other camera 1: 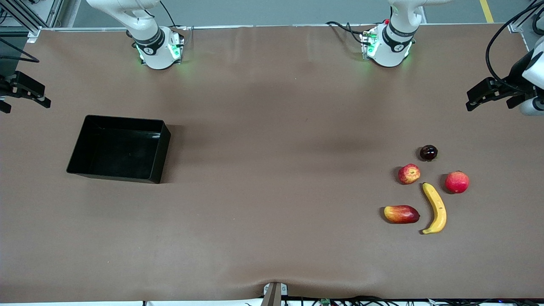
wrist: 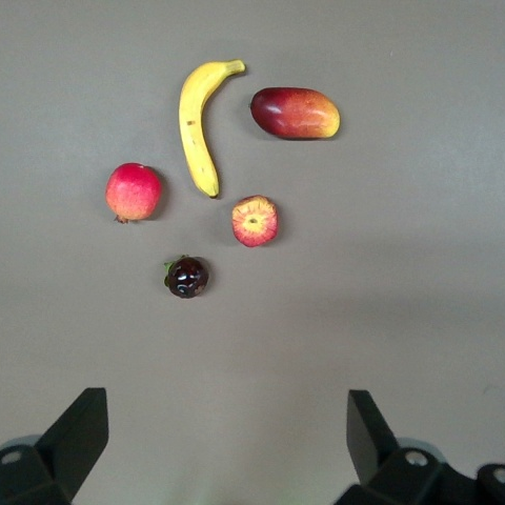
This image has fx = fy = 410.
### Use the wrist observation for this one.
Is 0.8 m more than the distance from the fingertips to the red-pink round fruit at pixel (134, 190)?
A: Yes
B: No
A

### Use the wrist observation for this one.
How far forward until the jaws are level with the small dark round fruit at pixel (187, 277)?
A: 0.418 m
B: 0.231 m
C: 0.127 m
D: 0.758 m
A

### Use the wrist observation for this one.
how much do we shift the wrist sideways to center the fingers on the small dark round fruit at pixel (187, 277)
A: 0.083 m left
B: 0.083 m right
A

